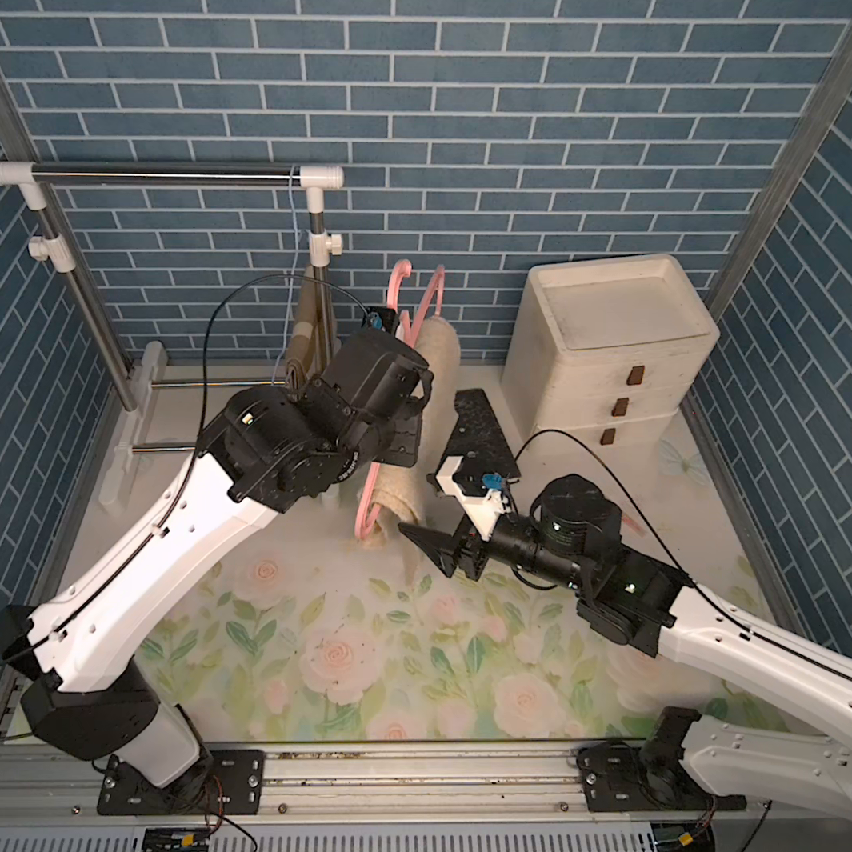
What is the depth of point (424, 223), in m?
1.02
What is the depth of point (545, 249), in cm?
106.4
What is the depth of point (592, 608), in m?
0.56
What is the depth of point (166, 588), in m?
0.41
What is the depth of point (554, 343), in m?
0.92
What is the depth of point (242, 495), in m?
0.39
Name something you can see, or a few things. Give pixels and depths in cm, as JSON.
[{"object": "brown plaid scarf", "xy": [318, 327], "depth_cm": 93.9}, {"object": "white three-drawer cabinet", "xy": [602, 354], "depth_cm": 90.9}]
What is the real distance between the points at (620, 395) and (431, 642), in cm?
50.6
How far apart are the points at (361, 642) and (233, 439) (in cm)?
55.9
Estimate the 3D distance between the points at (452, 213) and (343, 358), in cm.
65.5
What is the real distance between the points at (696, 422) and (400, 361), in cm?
98.6
